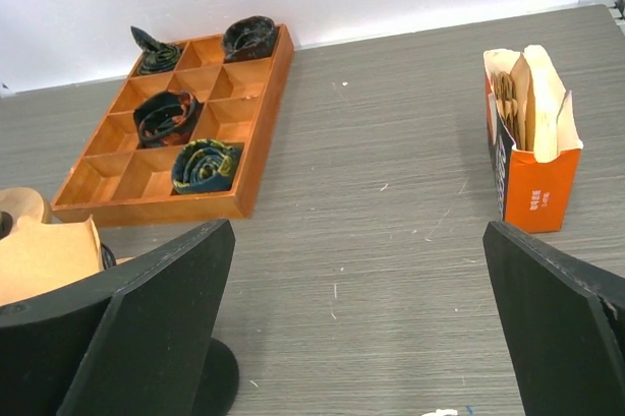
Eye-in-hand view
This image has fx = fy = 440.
Where along the depth axis is the orange filter box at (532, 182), counting from the camera, in centimeters?

about 37.4 cm

Does the orange filter box appear on the right-hand side relative to the gripper? True or false?

true

